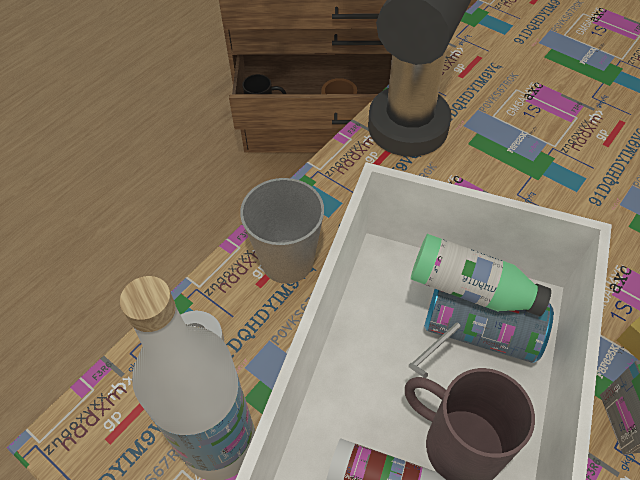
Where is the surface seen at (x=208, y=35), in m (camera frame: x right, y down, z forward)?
(-0.404, -0.740, 2.202)

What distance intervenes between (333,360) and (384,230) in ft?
0.57

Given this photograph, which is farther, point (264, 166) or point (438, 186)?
point (264, 166)

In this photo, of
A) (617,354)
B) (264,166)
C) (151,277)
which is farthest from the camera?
(264,166)

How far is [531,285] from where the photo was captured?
59.3 centimetres

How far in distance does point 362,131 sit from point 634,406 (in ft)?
1.59

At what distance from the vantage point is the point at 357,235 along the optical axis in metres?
0.69

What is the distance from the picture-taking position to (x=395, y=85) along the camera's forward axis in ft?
2.53

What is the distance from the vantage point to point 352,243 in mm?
667

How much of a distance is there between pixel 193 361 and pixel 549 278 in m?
0.45

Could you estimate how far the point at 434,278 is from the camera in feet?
1.95

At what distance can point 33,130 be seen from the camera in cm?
194.2

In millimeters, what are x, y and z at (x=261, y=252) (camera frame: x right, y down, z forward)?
(-64, 14, 661)

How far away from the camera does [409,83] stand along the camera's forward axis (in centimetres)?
75.4

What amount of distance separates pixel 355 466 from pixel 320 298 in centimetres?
15.6

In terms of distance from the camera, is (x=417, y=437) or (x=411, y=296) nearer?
(x=417, y=437)

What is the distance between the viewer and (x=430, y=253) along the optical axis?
591 mm
